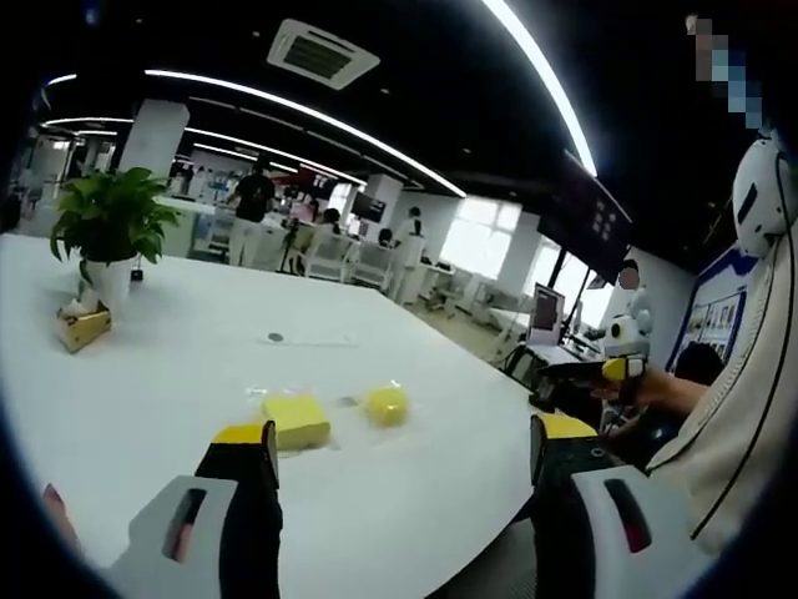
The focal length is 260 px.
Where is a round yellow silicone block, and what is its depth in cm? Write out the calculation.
Pixel: (387, 404)
Edge pixels: (365, 406), (408, 406)
Size in pixels = 408 - 365 = 43 px
True size ≈ 7.8 cm
Depth = focal length × true size / size in pixels = 260 × 7.8 / 43 = 47.2 cm
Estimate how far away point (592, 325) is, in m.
3.711
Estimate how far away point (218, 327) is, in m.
0.512
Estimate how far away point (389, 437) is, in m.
0.415
